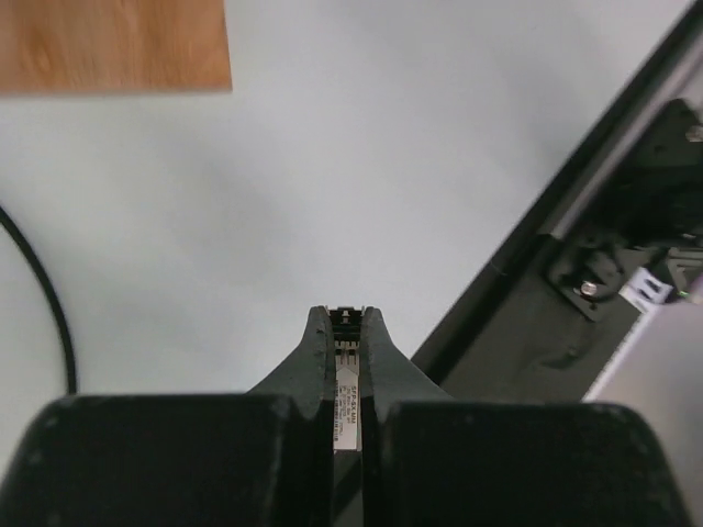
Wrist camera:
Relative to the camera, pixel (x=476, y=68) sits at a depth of 0.326 meters.
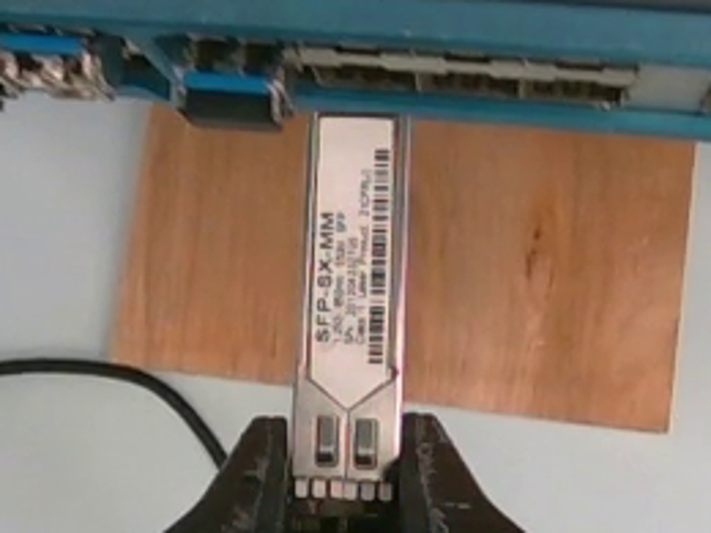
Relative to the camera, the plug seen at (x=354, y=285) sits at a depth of 0.141 meters.
